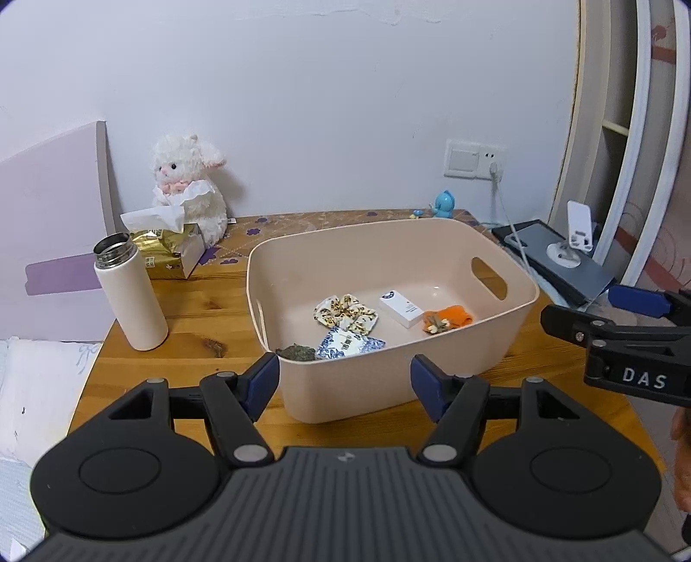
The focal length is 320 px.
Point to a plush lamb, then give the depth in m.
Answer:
[190,189], 0.523 m

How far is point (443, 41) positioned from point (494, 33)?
137 millimetres

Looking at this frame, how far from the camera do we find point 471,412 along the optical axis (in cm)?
7.6

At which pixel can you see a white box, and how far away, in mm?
(402,309), 428 mm

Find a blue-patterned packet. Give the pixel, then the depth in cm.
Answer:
[349, 343], 33.5 cm

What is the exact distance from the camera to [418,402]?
32.8 centimetres

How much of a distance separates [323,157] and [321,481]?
67.7 centimetres

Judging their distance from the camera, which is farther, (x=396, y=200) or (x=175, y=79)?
(x=396, y=200)

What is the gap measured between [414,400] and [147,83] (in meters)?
0.74

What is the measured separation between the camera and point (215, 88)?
1.722 ft

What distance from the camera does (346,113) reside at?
1.987 feet

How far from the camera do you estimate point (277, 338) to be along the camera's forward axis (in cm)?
38.8

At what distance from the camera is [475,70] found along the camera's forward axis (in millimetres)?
568

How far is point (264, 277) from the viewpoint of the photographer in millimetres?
386

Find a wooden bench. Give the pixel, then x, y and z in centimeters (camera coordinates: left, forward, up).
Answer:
(194, 311), at (22.7, 44.2, -4.4)

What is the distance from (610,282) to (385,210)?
59.6 cm

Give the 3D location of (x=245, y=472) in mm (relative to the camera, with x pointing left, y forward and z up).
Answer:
(20, 53, -37)

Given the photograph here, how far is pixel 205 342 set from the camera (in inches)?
15.55

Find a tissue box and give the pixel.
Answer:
(171,252)

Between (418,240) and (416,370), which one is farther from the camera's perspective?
(418,240)

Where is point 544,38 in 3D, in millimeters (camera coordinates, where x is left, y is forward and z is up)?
(-490, 510, 601)

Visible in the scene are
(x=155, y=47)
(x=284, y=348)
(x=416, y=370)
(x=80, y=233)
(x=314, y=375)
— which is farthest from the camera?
(x=80, y=233)

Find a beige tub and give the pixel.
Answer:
[513, 314]
